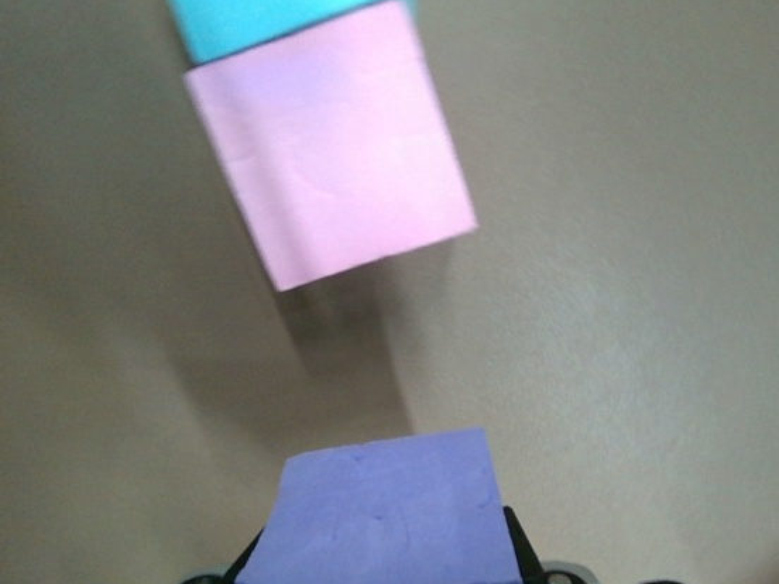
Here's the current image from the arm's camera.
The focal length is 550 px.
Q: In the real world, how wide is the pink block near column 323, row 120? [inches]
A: The width across the pink block near column 323, row 120 works out to 2.4 inches.
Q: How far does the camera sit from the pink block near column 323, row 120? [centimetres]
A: The estimated depth of the pink block near column 323, row 120 from the camera is 14.5 centimetres.
